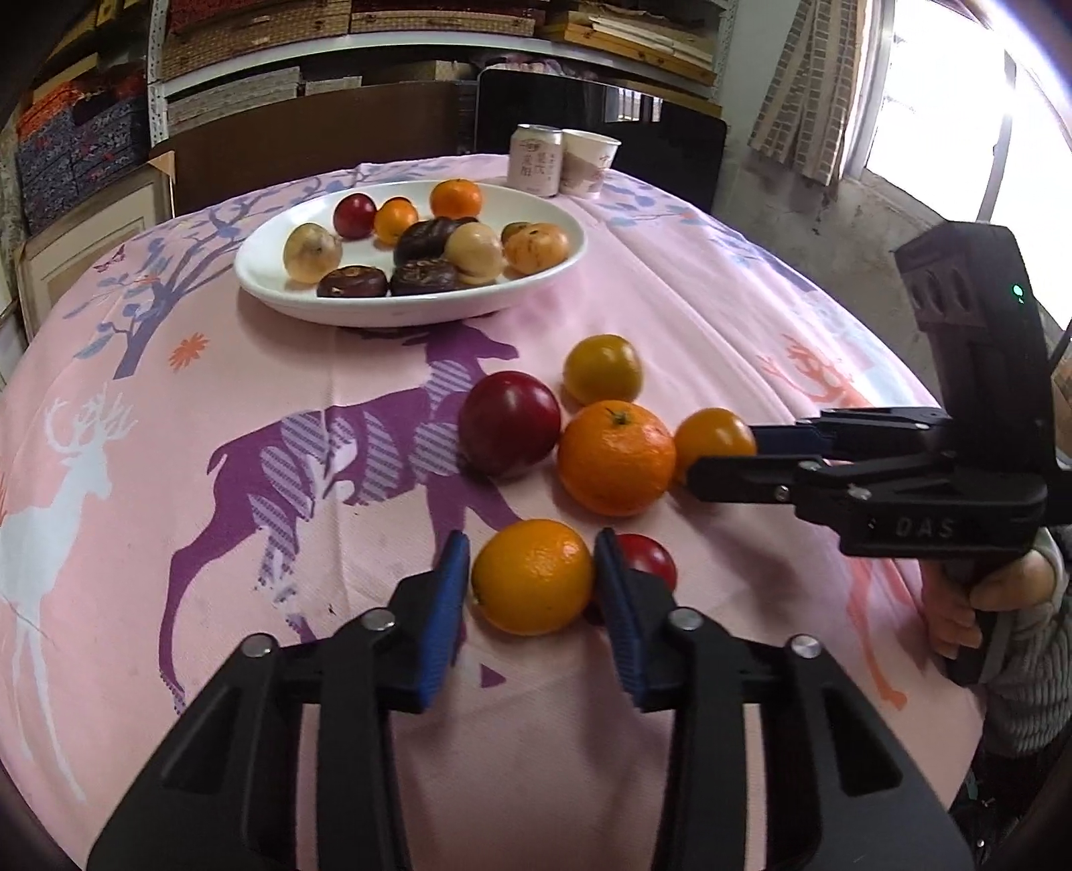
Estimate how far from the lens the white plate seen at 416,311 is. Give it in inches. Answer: 7.4 in.
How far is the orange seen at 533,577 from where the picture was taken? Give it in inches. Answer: 4.2 in.
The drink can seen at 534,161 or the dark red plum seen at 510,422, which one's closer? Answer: The dark red plum.
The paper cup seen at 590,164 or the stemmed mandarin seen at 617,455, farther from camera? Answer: The paper cup.
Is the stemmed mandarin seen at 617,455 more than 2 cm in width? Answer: Yes.
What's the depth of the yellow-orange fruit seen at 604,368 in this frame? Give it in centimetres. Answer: 17.6 cm.
